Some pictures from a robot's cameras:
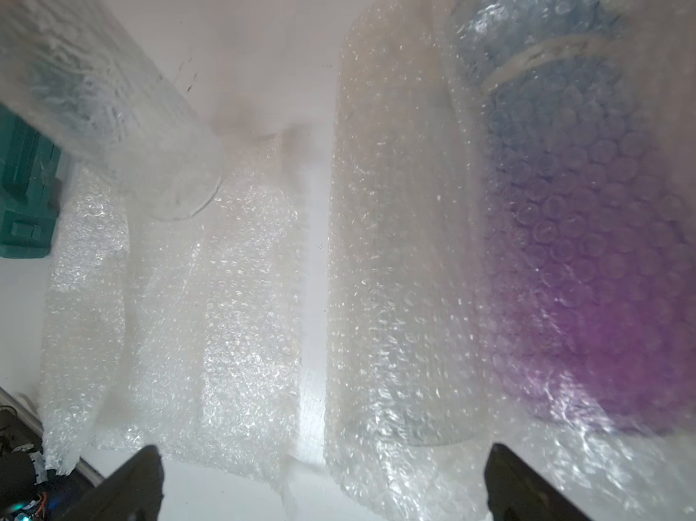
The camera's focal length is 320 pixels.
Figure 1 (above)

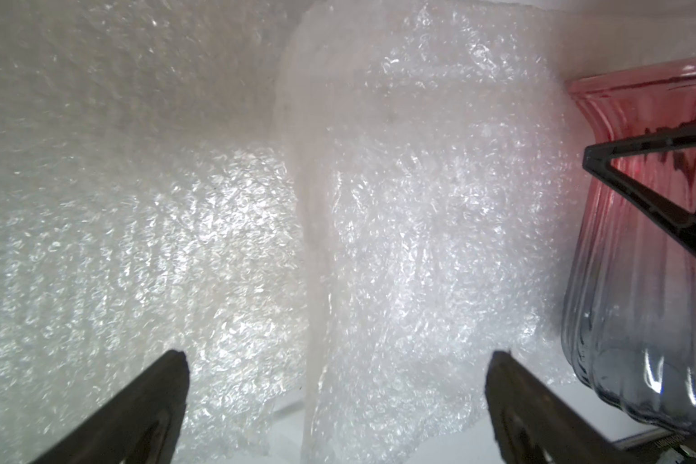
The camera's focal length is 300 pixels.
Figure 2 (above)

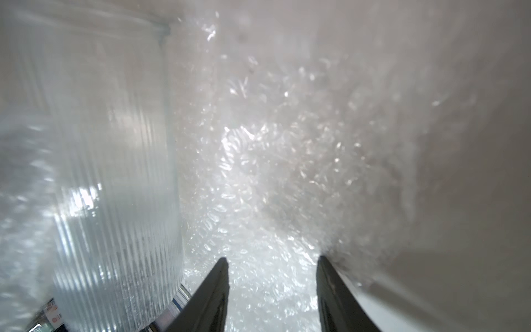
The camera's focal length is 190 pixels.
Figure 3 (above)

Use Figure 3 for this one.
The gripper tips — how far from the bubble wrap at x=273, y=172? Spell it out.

five centimetres

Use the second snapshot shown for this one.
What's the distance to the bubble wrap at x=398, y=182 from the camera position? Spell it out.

twenty centimetres

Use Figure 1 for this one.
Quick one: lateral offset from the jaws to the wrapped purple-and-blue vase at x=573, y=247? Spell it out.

right: twelve centimetres

